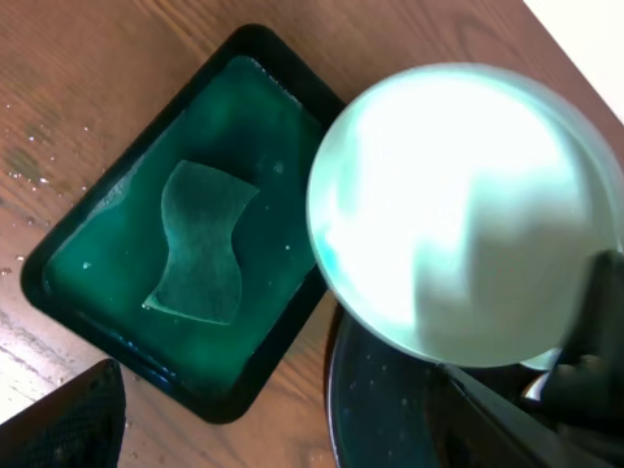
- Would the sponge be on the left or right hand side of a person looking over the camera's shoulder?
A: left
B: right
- A
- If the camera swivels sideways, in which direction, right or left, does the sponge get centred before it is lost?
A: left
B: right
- A
